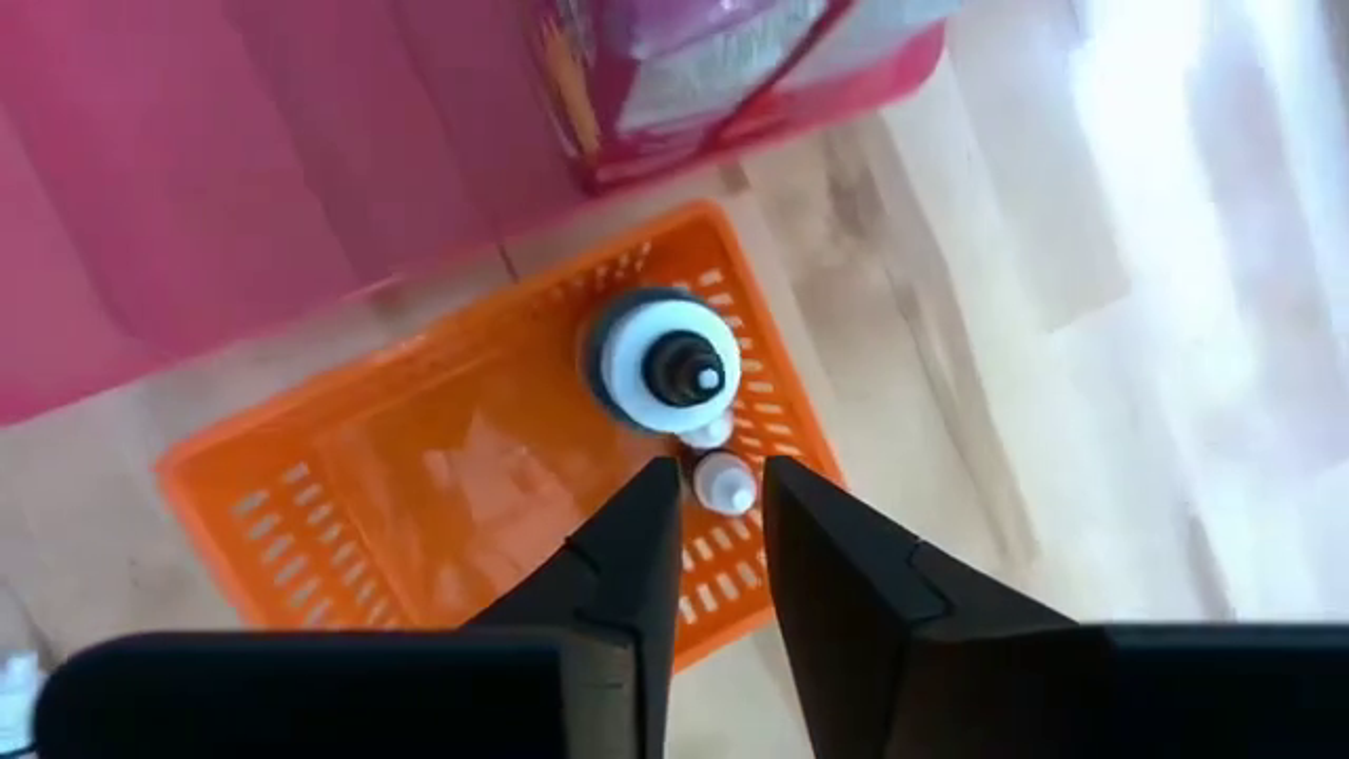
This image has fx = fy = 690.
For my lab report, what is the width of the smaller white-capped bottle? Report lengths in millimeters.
About 21 mm
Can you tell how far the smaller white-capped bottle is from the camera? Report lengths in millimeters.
About 204 mm
